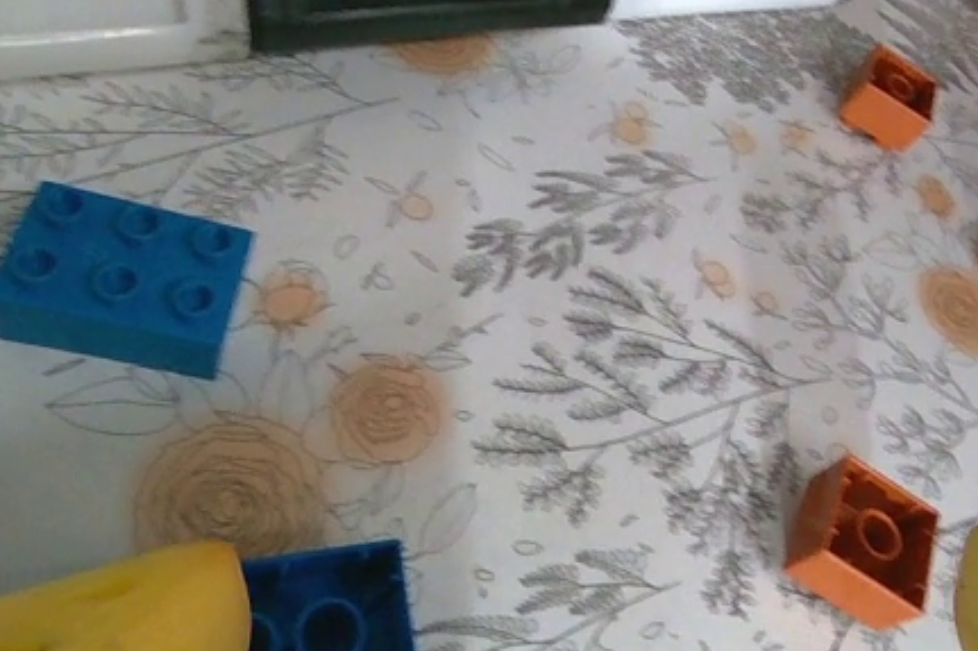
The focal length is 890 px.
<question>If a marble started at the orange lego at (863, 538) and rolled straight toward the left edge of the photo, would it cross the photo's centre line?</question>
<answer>yes</answer>
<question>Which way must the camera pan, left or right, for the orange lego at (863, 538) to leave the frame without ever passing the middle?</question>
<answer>left</answer>
